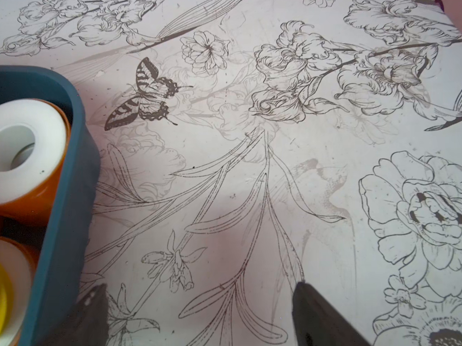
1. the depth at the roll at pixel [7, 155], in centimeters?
15.8 cm
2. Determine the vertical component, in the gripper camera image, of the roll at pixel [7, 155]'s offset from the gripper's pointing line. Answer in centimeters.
up: 2.2 cm
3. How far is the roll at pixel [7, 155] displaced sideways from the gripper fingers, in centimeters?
left: 13.0 cm
